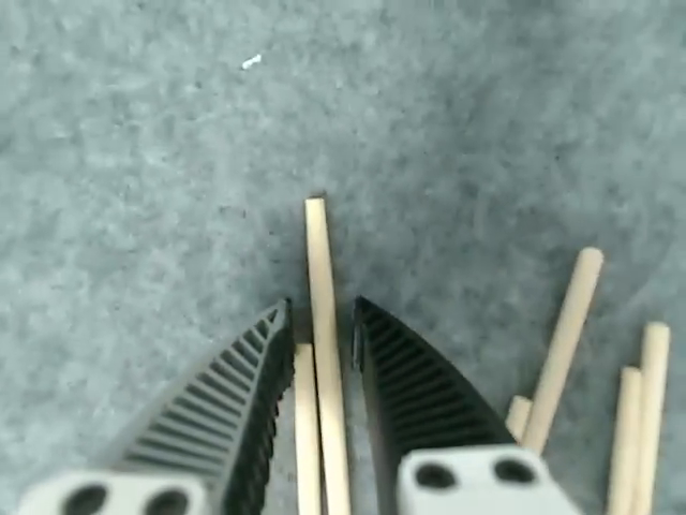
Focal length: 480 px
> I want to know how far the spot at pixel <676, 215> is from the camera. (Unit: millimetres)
about 128 millimetres
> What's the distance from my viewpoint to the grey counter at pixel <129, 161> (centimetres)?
about 12.7 centimetres
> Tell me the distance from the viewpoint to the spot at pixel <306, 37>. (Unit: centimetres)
about 12.3 centimetres
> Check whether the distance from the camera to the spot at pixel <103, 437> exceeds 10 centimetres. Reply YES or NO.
YES
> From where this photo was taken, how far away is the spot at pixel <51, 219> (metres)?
about 0.129 metres
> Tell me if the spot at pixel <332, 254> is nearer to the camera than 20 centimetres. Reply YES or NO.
YES
